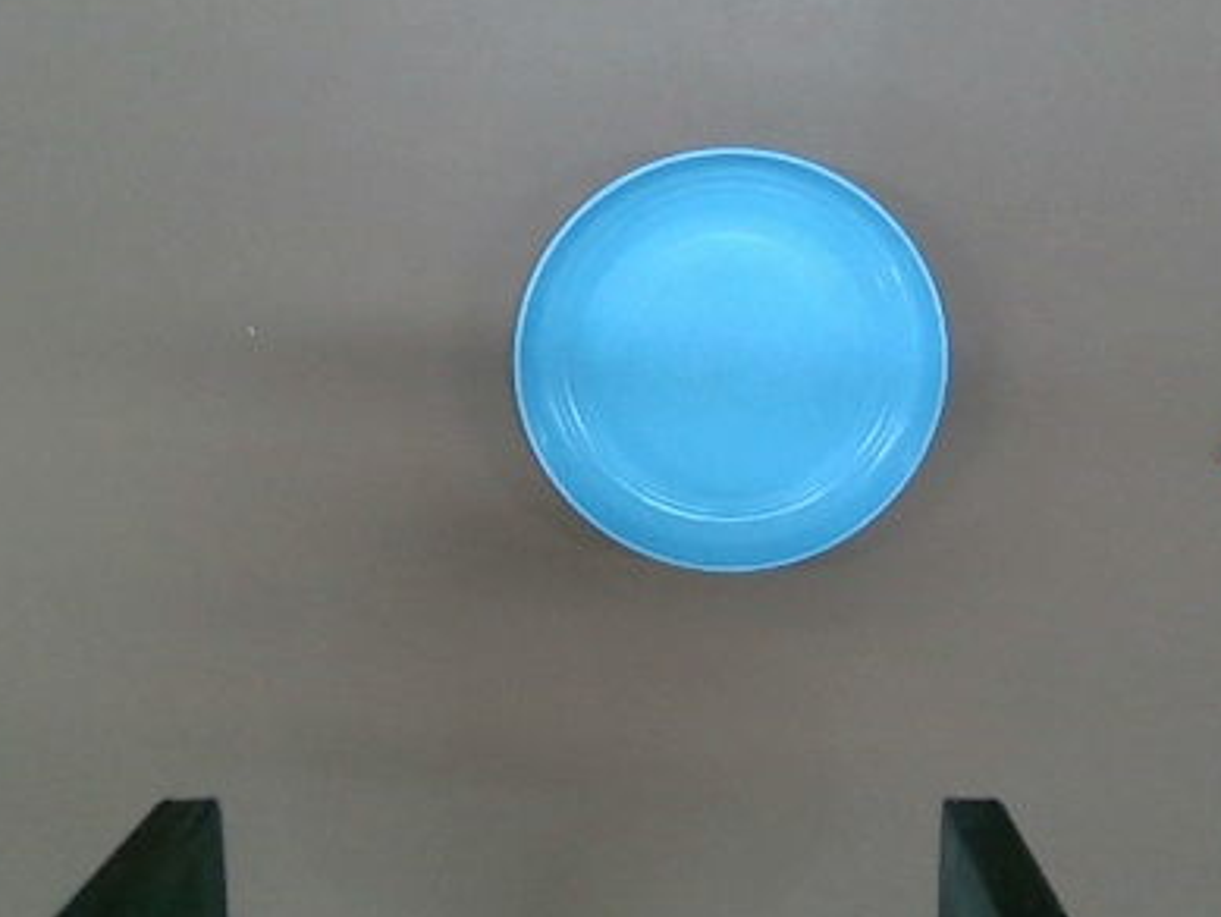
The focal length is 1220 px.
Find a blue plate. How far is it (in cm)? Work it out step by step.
Position in the image: (732, 321)
Opposite edges: (516, 359), (946, 359)
Span in the image = 946 - 516 = 430 px
Physical span ≈ 19.6 cm
Depth = focal length × physical span / span in the image = 1220 × 19.6 / 430 = 55.6 cm
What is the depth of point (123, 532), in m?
0.592
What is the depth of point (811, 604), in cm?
60.1
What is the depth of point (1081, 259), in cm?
56.7
